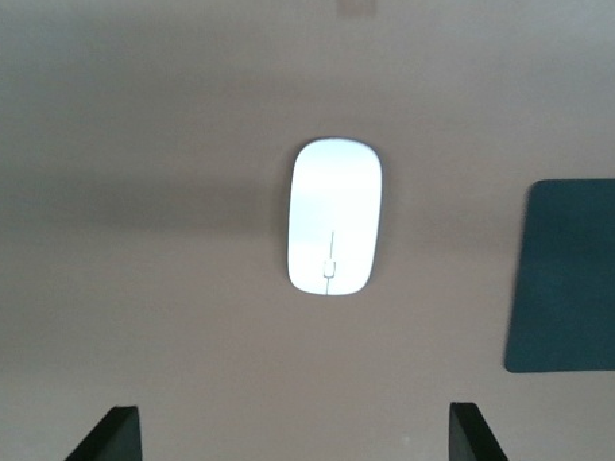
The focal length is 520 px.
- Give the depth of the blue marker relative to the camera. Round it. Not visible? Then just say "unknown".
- unknown
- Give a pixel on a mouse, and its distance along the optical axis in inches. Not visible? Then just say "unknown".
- (335, 217), 14 inches
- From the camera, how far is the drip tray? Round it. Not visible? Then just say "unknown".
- unknown
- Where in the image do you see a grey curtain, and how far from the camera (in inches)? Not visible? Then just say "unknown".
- unknown
